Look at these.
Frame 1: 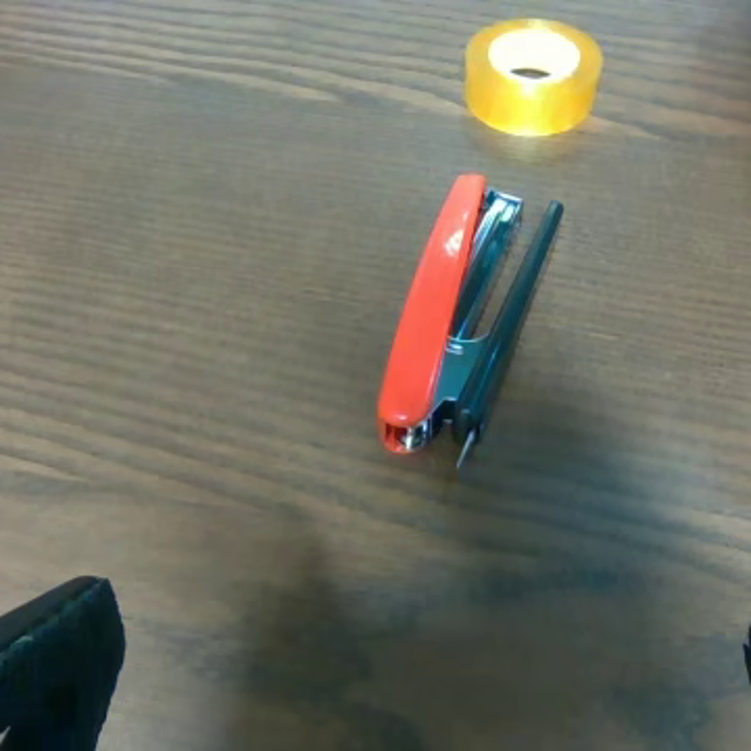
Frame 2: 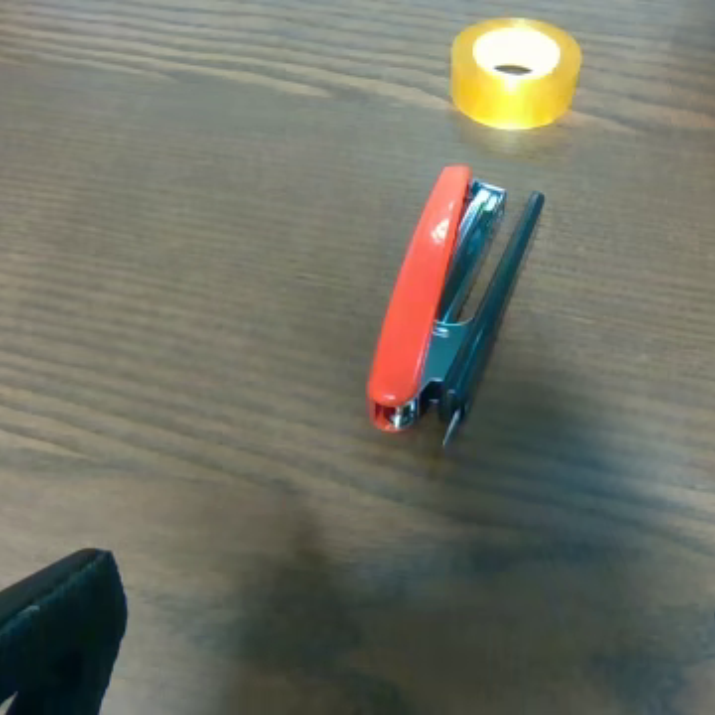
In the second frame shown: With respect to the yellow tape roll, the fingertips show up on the left side of the frame.
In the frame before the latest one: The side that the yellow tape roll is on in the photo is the right.
